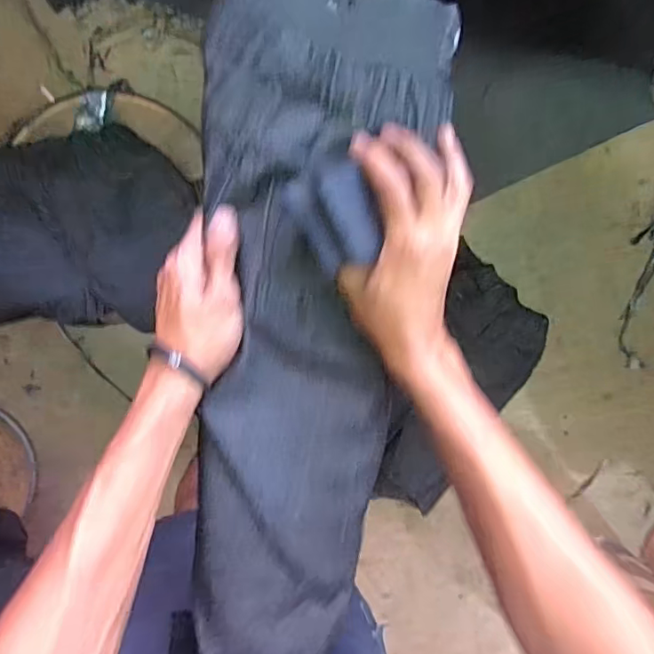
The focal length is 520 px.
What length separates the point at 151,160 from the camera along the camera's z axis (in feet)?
2.531

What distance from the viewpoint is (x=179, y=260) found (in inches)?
14.29

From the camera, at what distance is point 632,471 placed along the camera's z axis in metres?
1.464

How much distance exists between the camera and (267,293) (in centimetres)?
37.8

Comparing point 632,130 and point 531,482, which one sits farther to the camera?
point 632,130

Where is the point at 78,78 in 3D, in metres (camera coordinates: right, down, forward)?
(-0.537, -0.537, 1.065)

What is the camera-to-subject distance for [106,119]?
2.429ft

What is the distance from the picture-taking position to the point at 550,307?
1368 millimetres

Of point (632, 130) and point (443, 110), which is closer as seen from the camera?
point (443, 110)

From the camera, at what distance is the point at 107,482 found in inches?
12.65

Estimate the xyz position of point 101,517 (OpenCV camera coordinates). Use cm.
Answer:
(-13.5, 11.3, 31.4)

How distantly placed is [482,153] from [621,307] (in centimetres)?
54.7

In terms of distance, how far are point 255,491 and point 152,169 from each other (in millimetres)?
563

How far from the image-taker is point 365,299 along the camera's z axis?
36.8cm

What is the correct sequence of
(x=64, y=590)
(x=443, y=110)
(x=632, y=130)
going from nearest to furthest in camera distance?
(x=64, y=590), (x=443, y=110), (x=632, y=130)

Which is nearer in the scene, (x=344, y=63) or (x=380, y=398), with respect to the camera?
(x=344, y=63)

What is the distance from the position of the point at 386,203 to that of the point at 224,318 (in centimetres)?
13.5

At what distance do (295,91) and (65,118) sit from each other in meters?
0.542

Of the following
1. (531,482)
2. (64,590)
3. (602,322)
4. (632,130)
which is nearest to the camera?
(64,590)

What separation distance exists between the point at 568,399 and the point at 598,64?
80.4 centimetres

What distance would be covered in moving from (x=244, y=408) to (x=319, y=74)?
252 mm

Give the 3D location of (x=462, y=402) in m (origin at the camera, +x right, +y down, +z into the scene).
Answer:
(0.092, 0.050, 0.367)

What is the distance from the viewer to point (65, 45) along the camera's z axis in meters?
1.049
